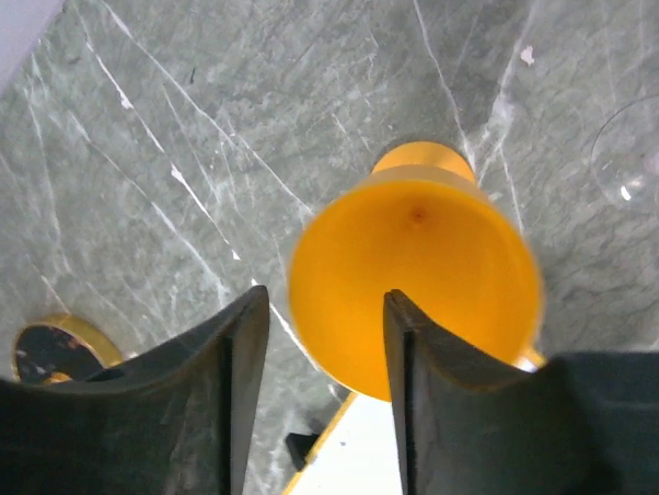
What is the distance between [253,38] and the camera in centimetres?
30.4

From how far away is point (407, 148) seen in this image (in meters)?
0.283

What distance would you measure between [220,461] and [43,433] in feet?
0.179

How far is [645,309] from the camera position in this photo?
0.874 ft

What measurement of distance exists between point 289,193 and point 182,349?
0.248 meters

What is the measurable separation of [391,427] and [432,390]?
0.245 m

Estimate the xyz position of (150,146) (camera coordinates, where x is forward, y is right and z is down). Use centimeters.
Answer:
(36.1, -14.9, -8.4)

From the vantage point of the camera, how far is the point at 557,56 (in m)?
0.244

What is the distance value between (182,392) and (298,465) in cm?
34.3

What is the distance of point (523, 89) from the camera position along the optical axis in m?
0.255

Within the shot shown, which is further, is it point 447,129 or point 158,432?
point 447,129

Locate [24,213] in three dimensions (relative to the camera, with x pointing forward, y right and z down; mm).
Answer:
(438, -306, -35)

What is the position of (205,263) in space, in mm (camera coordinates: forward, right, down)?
(378, -108, 14)

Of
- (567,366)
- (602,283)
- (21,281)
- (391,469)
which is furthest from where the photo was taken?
(21,281)

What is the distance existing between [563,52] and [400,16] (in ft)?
0.327

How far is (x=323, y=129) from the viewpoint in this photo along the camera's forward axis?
1.004ft

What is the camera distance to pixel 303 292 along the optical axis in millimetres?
187

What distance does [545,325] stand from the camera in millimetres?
291

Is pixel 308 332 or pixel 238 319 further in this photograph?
pixel 308 332

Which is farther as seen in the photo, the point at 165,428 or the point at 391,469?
the point at 391,469

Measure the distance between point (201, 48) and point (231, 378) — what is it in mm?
295

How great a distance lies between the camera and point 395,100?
28.3 cm

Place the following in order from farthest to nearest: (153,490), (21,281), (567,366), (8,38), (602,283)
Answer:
(21,281) → (8,38) → (602,283) → (153,490) → (567,366)
